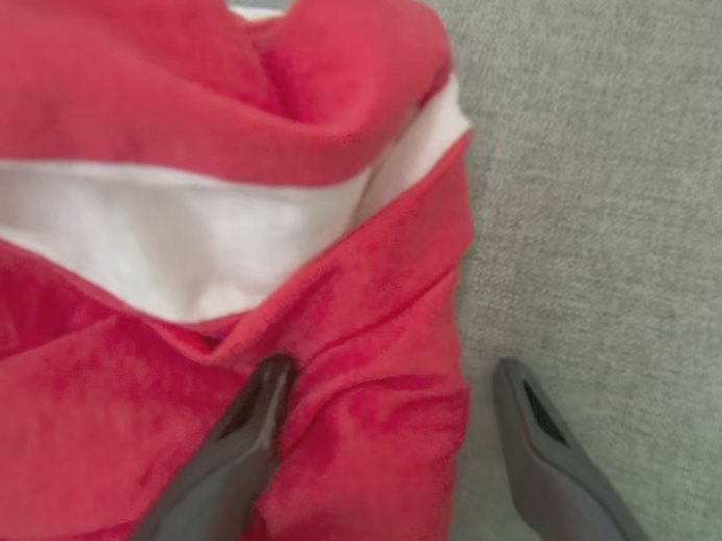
1. Range to point <542, 100>?
0.104 m
2. Range to point <620, 387>?
0.084 m
3. Range to point <411, 300>?
0.087 m
4. Range to point <556, 99>?
0.103 m
5. Range to point <654, 406>?
0.081 m
6. Range to point <571, 152>?
0.099 m
7. Estimate depth: point <552, 181>.
0.098 m
